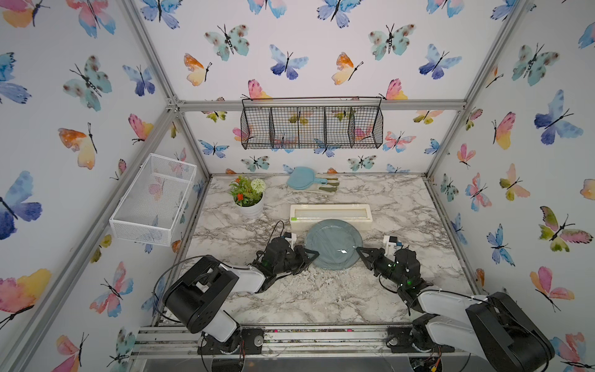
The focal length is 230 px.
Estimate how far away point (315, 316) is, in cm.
80.7
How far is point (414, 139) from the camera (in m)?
1.11
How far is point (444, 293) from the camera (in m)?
0.58
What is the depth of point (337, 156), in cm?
119.4
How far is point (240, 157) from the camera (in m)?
1.19
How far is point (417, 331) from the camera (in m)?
0.66
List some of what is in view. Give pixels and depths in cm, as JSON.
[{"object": "aluminium base rail", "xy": [302, 340], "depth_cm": 76.7}, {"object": "white pot with plant", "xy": [248, 196], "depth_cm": 94.9}]
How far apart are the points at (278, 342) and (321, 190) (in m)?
0.66
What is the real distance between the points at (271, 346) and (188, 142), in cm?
90.2
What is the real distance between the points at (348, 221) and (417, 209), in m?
0.37
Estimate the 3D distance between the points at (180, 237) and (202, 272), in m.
0.66
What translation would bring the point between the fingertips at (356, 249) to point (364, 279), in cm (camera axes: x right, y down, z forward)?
3.7, 12.2, 2.7
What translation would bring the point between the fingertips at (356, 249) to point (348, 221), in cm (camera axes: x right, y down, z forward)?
-1.1, -9.2, 10.0
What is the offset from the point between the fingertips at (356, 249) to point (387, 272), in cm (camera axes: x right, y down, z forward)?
7.4, 5.0, -11.3
